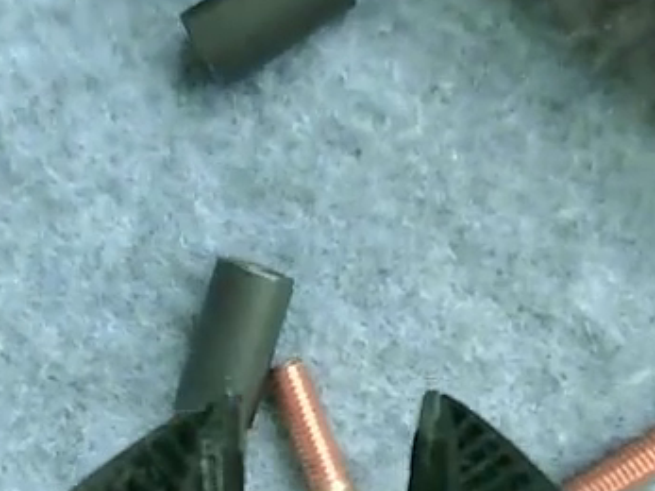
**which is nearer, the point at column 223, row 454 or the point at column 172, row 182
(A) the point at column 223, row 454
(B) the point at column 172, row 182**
(A) the point at column 223, row 454

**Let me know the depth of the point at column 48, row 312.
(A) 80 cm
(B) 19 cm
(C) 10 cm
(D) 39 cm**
(B) 19 cm

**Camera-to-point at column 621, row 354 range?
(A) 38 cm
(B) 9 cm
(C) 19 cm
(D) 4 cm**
(C) 19 cm

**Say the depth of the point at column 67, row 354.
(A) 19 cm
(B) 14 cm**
(A) 19 cm

